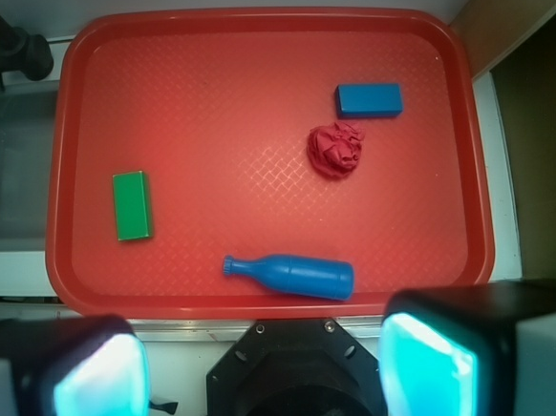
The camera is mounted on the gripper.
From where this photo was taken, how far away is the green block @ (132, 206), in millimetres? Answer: 298 mm.
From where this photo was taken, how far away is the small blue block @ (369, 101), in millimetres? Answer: 320 mm.
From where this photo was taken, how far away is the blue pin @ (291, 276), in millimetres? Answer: 276 mm.
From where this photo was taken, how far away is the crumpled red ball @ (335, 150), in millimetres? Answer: 306 mm.
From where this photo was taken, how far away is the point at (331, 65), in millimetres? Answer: 333 mm.
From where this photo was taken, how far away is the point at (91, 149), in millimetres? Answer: 313 mm.
